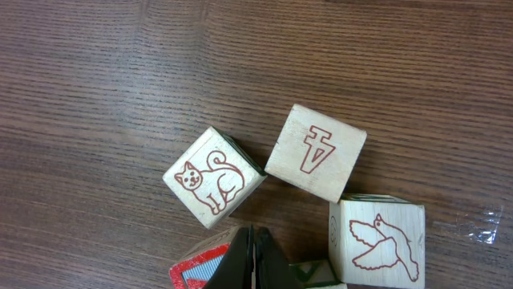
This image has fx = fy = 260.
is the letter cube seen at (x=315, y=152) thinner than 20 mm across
no
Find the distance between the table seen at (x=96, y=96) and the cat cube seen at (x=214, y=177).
~95 mm
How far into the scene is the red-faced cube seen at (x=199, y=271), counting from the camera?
Maybe 102 mm.
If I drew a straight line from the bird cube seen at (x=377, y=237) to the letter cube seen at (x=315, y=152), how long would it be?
Close to 38 mm.
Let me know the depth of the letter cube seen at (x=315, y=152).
Looks like 99 mm.
